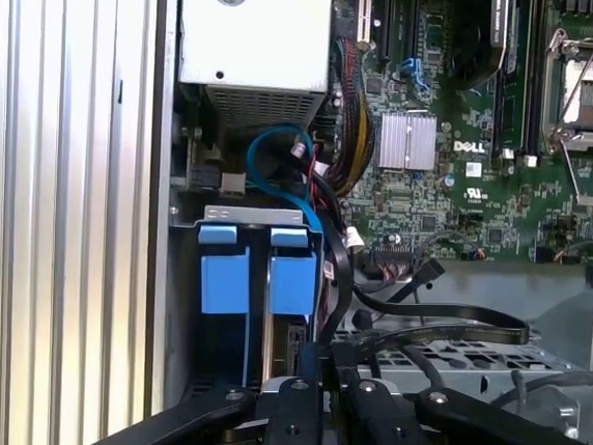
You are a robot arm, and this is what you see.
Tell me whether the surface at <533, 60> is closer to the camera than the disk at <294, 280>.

No.

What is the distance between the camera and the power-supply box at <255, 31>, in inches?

6.8 in.

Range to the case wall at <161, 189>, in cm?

16.8 cm.

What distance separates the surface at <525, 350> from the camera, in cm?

30.0 cm.

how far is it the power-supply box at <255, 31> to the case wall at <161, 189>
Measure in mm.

77 mm.

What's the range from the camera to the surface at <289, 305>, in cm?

18.6 cm.

